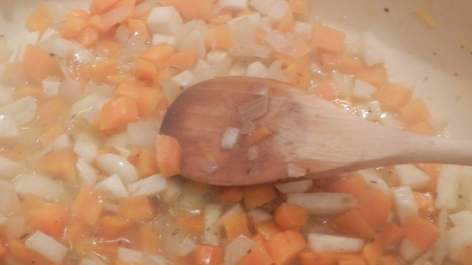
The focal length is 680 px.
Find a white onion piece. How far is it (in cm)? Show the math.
Pixel: (323, 201)
Endpoints: (286, 199), (357, 203)
Span in the image = √((357 - 286)² + (203 - 199)²) = 71 px
Real span ≈ 2.8 cm
Distance from the camera = focal length × real span / span in the image = 680 × 2.8 / 71 = 26.8 cm
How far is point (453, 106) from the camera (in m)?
0.30
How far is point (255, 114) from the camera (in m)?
0.27
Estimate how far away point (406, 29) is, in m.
0.31
